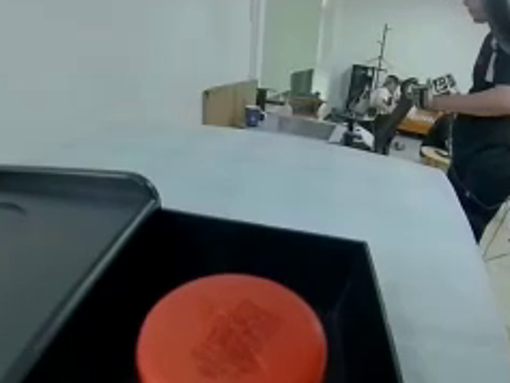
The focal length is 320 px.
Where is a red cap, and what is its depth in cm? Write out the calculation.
Position in the image: (233, 373)
Edge pixels: (138, 376), (326, 376)
Span in the image = 326 - 138 = 188 px
Actual span ≈ 4.4 cm
Depth = focal length · actual span / span in the image = 320 · 4.4 / 188 = 7.5 cm
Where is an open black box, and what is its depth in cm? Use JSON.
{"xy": [272, 267], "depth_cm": 18.8}
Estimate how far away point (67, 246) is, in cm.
14.0
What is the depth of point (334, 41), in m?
4.24
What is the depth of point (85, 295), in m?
0.12
